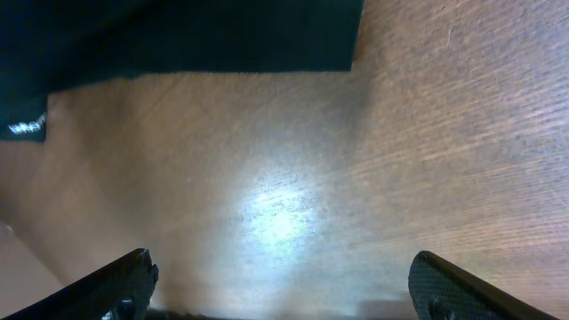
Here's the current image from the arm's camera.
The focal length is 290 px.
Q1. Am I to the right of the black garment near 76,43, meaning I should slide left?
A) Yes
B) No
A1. A

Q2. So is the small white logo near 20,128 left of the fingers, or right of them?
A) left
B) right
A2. A

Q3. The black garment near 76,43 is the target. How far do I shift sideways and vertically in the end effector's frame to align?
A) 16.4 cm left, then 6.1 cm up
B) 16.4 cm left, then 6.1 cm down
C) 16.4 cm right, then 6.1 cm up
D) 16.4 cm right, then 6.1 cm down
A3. A

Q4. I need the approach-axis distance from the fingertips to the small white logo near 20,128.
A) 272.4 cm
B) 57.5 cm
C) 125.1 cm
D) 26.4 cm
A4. D

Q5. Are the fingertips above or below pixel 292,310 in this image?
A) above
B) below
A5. A

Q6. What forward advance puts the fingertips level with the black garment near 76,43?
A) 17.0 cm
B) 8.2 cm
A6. A

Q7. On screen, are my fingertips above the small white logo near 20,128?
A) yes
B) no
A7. B

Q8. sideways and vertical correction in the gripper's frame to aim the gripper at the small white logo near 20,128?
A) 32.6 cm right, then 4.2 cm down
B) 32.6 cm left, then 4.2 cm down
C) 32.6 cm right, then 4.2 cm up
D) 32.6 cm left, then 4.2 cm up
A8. B

